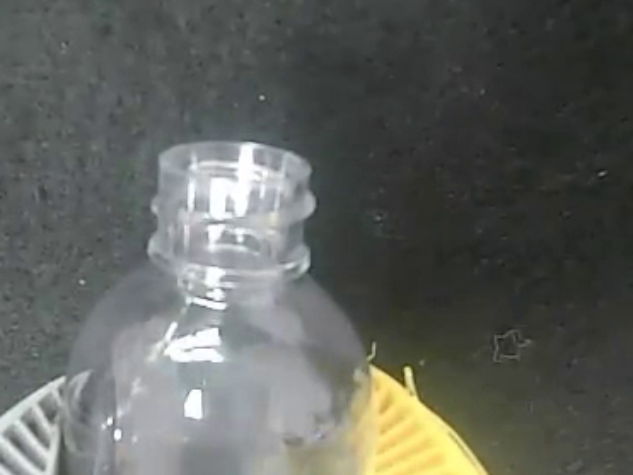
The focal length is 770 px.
Of the spot at <101, 70> and the open-necked bottle at <217, 448>, which one is farther from the camera?
The spot at <101, 70>
Depth of the spot at <490, 211> from the viewer, in cm?
Approx. 13.6 cm
How far back from the lens is the spot at <336, 212>, in cm?
Approx. 13.4 cm
The open-necked bottle at <217, 448> from the spot at <342, 190>, distance, in cm?
Approx. 5.2 cm
How far is the spot at <101, 70> located from the spot at <336, 212>, in cm?
Approx. 4.5 cm
